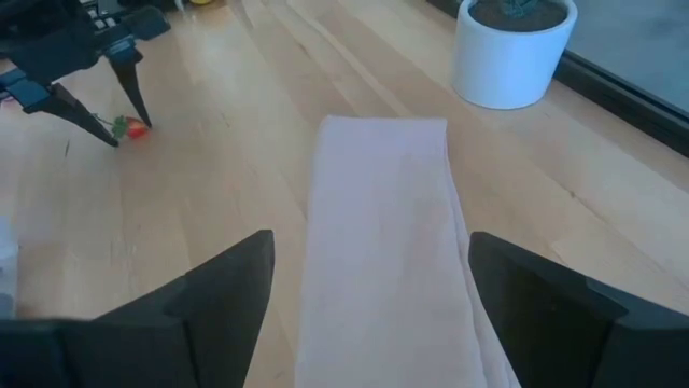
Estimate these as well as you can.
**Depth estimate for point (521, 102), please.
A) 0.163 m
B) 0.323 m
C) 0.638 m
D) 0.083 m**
B

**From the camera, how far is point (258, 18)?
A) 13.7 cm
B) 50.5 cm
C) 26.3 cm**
B

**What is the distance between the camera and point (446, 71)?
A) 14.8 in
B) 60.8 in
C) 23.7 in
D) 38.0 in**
A

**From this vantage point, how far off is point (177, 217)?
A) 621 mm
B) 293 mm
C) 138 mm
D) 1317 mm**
B

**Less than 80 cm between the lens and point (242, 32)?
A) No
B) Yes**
B

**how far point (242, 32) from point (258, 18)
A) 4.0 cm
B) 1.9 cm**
A

